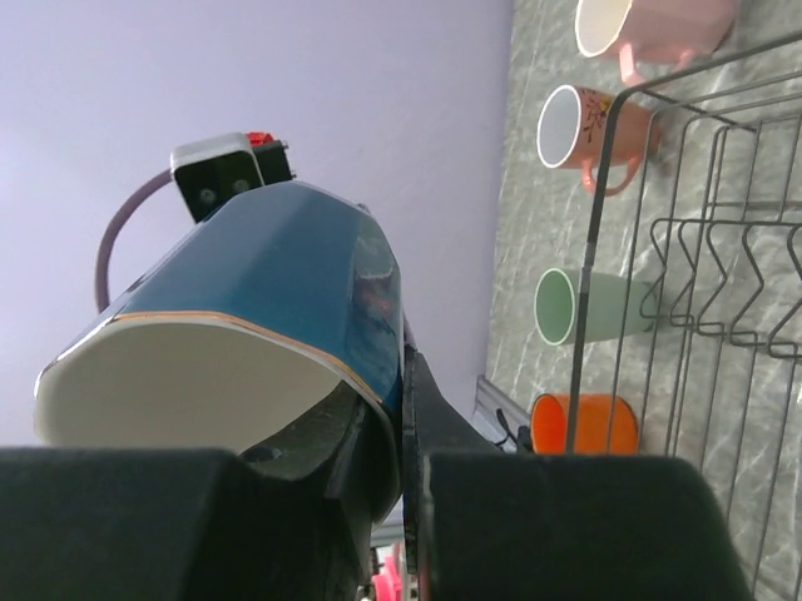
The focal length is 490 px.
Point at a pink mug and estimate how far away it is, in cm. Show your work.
Pixel: (669, 31)
Edges: (578, 42), (719, 42)
Size in pixels = 719 − 578 = 141 px
Real size ≈ 11.9 cm
Depth = focal length × real size / size in pixels = 490 × 11.9 / 141 = 41.4 cm
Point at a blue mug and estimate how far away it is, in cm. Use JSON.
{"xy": [268, 309], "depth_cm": 10.6}
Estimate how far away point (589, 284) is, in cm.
43.5
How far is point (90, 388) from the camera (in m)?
0.116
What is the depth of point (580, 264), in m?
0.638
